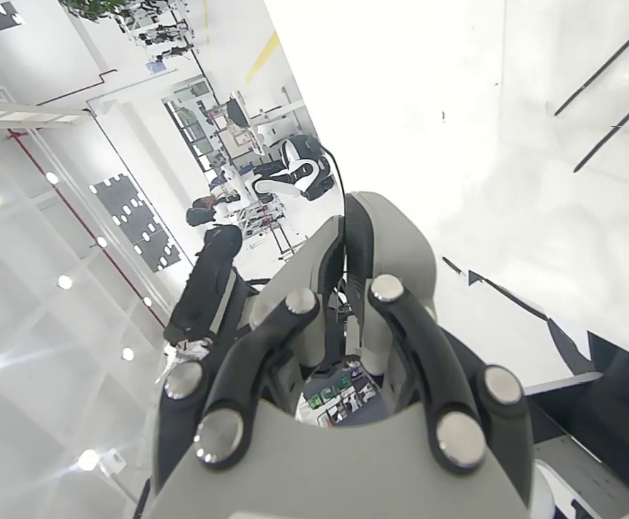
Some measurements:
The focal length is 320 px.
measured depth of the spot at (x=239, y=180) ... 305 centimetres.
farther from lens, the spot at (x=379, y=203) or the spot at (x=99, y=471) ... The spot at (x=99, y=471).
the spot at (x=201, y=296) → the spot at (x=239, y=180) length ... 305 centimetres.
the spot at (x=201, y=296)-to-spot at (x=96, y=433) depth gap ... 500 centimetres.
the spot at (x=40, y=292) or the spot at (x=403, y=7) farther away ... The spot at (x=40, y=292).
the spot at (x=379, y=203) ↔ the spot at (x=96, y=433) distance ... 636 centimetres.
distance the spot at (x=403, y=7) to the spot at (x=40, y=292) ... 660 centimetres.
